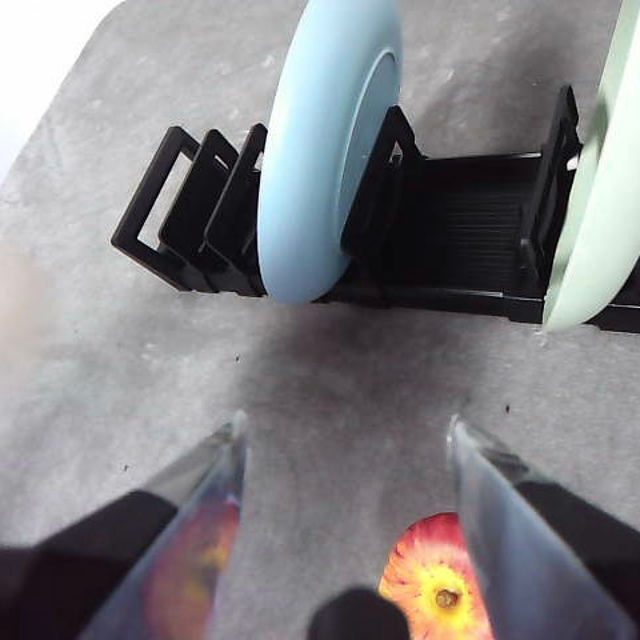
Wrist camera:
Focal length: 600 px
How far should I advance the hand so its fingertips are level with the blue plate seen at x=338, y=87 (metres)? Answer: 0.184
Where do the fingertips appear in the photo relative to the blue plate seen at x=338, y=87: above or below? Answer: below
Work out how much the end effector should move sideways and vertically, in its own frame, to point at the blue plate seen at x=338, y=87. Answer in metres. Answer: left by 0.005, up by 0.071
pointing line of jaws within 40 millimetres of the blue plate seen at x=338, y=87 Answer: no
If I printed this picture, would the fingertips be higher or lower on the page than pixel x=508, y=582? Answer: higher
